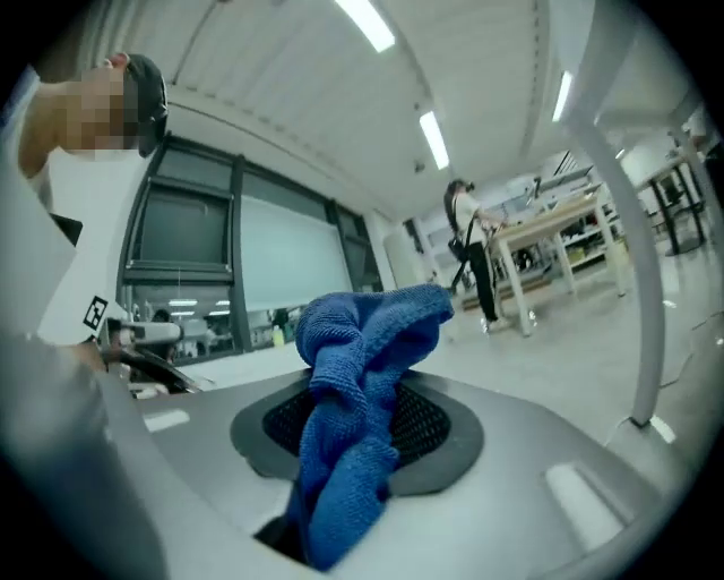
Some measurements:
Input: Pixel x=404, y=193 is how far from pixel x=397, y=233?
[1] 1.18 metres [2] 2.24 metres
Output: 1
Input: What is the direct line distance between pixel x=266, y=255 and pixel x=354, y=135?
[1] 4.30 metres [2] 1.97 metres [3] 2.91 metres
Output: 2
Input: Pixel x=354, y=135 is how far from the camera?
[1] 1.16 metres [2] 3.09 metres [3] 1.89 metres [4] 0.71 metres
Output: 3
Input: For this image, is pixel x=404, y=193 less than 6 metres away from the camera?
[1] Yes [2] No
Output: 1
Input: i need the depth for pixel x=372, y=284
[1] 29.39 metres [2] 3.10 metres [3] 13.89 metres [4] 6.56 metres
Output: 2
Input: How far off is pixel x=350, y=230 from whoever took this picture?
[1] 2.22 metres [2] 3.17 metres
Output: 2
Input: Which object lies further away from the lens, pixel x=266, y=255 or pixel x=403, y=185?
[1] pixel x=266, y=255 [2] pixel x=403, y=185
Output: 2
Input: Has pixel x=397, y=233 got more than 7 metres of space between it and the camera?
[1] No [2] Yes
Output: 1
